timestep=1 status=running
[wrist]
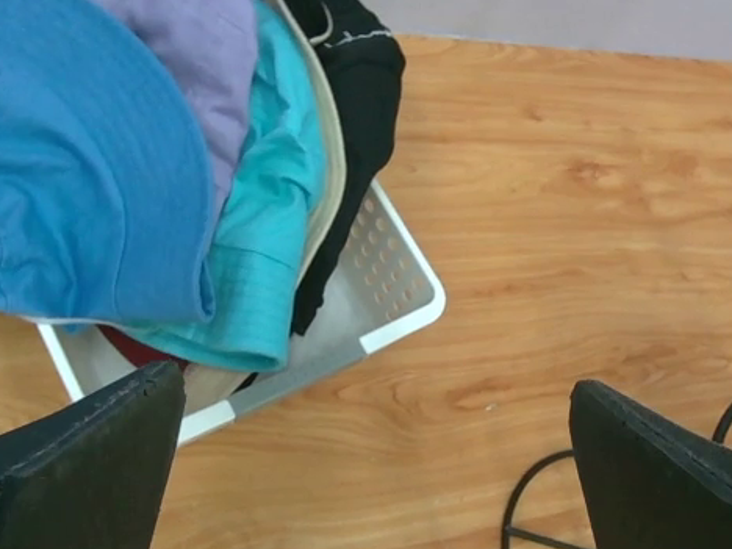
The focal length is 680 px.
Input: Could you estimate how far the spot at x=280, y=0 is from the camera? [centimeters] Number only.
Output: 37.4
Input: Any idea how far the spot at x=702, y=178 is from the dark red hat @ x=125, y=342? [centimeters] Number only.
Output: 54.9
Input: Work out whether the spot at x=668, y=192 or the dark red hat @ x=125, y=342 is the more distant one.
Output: spot at x=668, y=192
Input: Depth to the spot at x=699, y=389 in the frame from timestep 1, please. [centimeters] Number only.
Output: 52.9
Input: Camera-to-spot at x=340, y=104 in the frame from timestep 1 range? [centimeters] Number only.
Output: 37.7
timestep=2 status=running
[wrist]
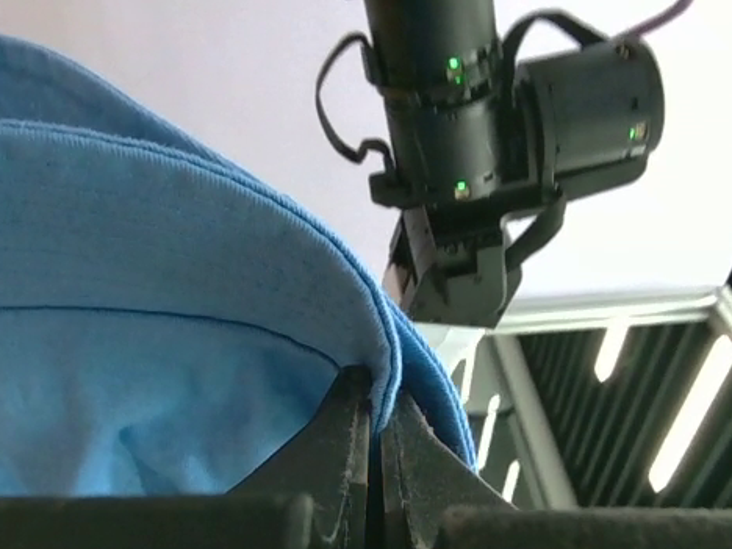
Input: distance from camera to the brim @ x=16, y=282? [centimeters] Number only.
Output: 14.0
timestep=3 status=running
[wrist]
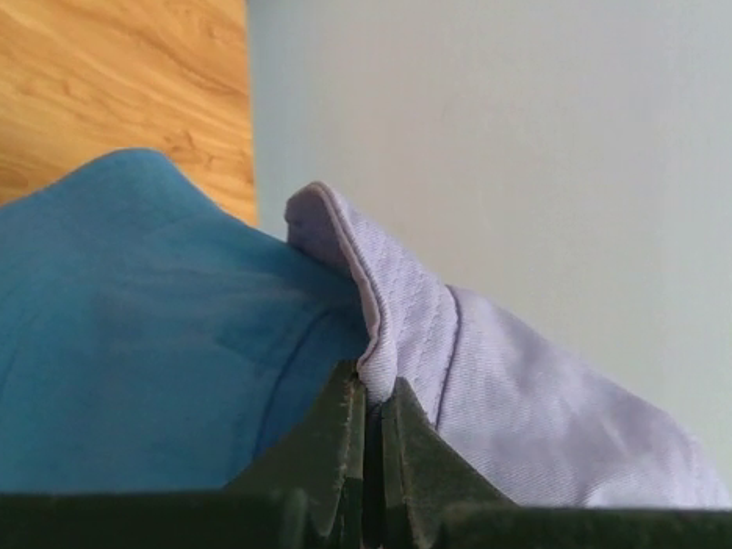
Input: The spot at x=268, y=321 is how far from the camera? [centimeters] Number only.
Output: 18.2
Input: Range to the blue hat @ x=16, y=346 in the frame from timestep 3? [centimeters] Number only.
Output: 19.2
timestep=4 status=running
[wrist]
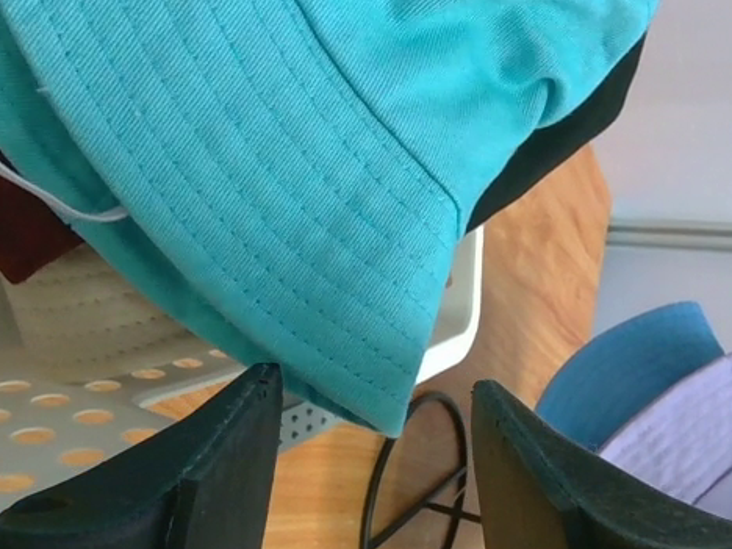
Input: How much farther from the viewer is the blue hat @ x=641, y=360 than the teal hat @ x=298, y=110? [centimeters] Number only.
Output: 22.2
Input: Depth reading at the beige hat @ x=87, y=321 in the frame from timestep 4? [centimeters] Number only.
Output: 17.0
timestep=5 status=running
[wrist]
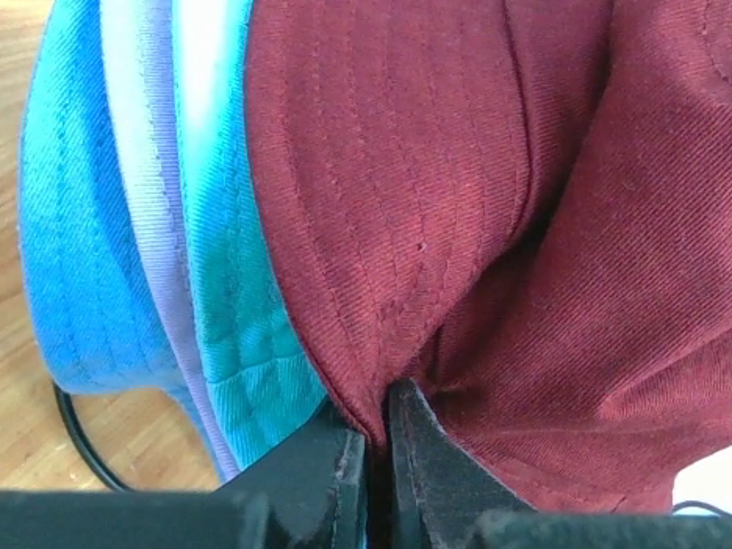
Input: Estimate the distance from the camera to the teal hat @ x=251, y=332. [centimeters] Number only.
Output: 12.1
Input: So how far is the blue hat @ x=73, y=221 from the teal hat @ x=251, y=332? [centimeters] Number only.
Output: 4.1
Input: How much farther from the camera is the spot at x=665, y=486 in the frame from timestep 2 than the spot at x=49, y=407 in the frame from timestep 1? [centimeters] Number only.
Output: 287.6
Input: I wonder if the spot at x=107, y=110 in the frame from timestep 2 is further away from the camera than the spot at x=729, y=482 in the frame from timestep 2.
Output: no
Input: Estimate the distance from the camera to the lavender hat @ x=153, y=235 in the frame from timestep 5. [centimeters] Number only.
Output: 12.0
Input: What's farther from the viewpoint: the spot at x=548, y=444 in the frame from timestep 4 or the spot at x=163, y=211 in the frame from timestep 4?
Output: spot at x=163, y=211 in the frame from timestep 4
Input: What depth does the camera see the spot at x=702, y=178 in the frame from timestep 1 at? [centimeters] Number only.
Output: 64.9
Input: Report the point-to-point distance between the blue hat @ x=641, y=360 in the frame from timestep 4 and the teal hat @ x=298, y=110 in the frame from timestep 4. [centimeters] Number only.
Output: 28.5
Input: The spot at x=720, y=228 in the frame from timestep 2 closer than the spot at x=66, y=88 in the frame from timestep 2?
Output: no
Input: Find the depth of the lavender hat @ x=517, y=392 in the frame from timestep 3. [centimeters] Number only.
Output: 17.2
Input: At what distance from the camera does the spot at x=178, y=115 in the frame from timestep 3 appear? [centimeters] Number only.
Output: 57.8
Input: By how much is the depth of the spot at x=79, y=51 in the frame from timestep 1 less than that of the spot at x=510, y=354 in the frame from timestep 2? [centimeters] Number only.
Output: 428.4
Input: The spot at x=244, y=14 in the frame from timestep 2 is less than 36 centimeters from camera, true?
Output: no
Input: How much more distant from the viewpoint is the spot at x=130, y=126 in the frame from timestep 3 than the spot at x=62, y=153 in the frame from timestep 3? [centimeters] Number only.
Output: 7.9
